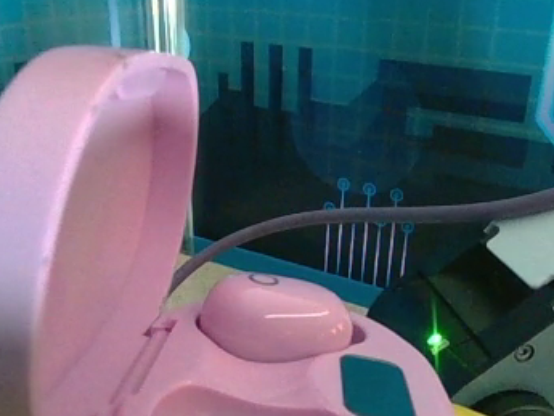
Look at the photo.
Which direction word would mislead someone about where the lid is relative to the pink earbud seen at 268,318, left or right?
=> right
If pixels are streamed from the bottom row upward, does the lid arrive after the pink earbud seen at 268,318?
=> yes
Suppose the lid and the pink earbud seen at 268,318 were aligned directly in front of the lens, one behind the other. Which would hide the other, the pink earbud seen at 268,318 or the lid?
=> the lid
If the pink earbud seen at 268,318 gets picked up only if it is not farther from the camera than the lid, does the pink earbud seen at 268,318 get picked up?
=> no
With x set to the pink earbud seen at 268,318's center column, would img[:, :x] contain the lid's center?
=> yes
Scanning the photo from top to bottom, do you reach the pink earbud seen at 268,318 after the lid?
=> yes
